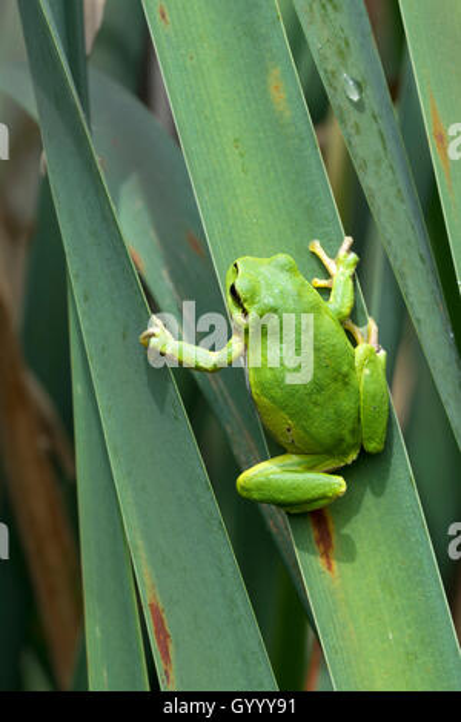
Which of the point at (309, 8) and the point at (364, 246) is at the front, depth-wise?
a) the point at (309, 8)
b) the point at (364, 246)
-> a
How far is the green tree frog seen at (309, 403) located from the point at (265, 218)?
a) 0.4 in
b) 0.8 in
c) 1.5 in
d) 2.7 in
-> c
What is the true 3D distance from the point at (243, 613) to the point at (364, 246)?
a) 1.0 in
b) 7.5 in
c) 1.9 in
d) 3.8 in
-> d
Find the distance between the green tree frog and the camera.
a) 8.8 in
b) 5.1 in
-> a
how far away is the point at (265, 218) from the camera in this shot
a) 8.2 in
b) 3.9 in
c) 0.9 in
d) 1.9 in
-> a
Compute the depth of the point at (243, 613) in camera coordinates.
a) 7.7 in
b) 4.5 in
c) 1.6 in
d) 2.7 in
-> a
